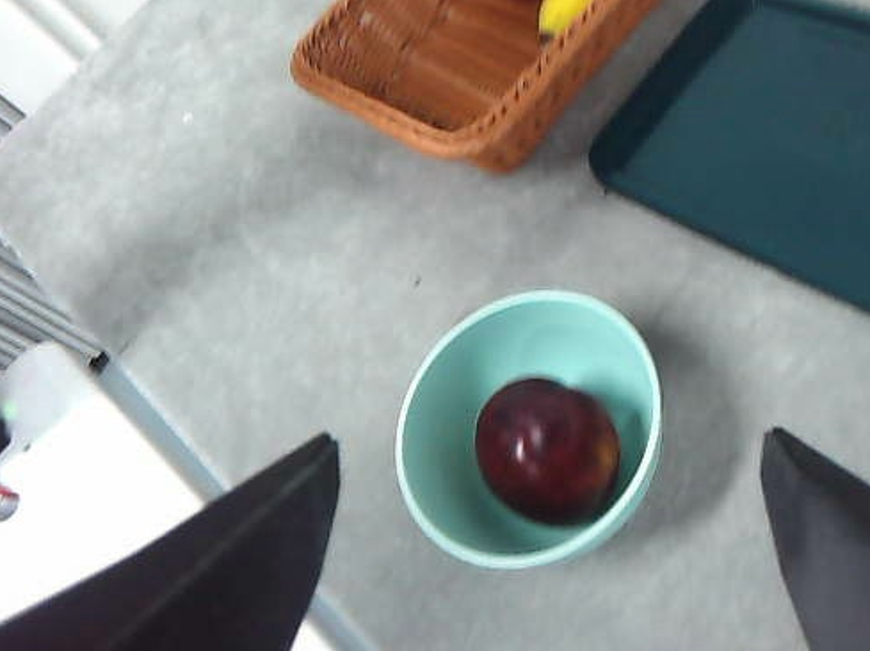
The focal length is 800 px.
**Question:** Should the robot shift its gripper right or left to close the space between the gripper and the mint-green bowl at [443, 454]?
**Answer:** Left

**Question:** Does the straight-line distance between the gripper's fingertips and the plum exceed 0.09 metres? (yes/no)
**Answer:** Yes

